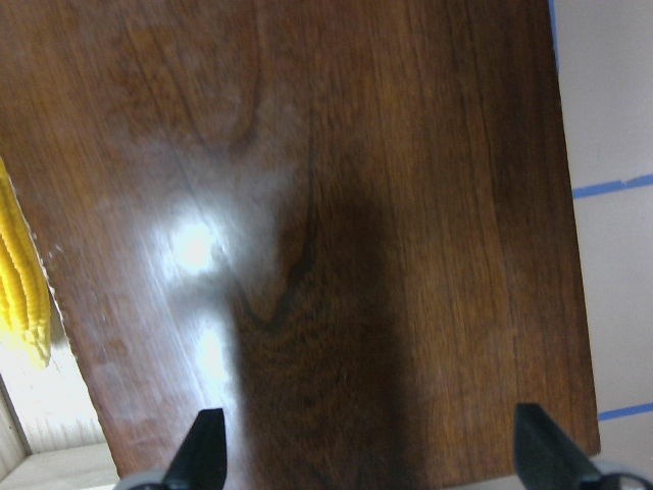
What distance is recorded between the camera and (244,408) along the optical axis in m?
0.250

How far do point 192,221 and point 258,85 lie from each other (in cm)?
7.1

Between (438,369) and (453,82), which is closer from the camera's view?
(453,82)

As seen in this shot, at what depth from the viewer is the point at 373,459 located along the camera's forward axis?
0.847ft

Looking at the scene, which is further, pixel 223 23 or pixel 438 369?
pixel 438 369

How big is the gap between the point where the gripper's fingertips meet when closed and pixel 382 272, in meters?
0.089

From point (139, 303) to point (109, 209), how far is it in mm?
48

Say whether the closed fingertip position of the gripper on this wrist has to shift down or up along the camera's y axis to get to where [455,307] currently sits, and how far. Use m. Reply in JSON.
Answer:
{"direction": "up", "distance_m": 0.026}

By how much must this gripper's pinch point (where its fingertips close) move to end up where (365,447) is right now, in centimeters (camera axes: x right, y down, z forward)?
(0.7, 5.1, 9.6)

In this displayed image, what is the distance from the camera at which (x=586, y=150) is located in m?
0.444

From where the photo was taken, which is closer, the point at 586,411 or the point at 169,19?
the point at 169,19

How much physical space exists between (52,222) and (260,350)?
11.8 centimetres

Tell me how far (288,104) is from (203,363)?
5.37 inches

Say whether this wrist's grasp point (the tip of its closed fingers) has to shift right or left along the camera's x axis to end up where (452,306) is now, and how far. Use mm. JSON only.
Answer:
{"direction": "right", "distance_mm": 50}

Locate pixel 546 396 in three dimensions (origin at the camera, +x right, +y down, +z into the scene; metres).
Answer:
(0.116, 0.080, 0.253)

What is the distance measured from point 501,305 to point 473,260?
0.093ft

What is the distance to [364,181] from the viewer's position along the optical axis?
22.6 centimetres

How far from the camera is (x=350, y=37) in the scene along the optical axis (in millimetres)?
213

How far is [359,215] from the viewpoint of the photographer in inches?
9.04

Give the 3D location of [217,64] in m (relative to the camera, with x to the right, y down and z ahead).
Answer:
(-0.050, -0.082, 0.214)

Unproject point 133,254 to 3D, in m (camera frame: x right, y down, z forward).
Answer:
(-0.096, 0.004, 0.231)

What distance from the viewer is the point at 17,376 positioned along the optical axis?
0.344 m

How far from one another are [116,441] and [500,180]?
24.0cm

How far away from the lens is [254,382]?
247mm

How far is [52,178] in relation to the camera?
0.728 feet
